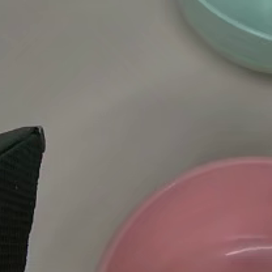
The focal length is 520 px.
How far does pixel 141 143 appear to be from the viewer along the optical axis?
0.266 metres

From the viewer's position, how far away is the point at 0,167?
8.2cm

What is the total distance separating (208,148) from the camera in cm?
26.8

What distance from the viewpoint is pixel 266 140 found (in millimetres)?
273

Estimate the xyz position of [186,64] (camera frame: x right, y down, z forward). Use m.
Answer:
(0.029, -0.041, 0.295)

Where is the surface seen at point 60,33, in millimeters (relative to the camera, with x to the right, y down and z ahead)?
(-43, -60, 299)

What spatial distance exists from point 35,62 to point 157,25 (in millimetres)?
76

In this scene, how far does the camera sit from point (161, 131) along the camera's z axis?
271 mm

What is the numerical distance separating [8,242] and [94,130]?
184 millimetres

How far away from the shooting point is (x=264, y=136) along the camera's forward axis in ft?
0.900

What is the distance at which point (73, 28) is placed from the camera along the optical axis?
0.302 m

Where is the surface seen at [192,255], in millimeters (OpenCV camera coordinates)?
(24, 49, 218)

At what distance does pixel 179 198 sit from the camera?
0.198 metres

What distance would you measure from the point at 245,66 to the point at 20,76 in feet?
0.401

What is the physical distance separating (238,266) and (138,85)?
11.2 cm

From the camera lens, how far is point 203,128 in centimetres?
27.4

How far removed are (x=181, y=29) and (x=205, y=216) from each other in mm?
138
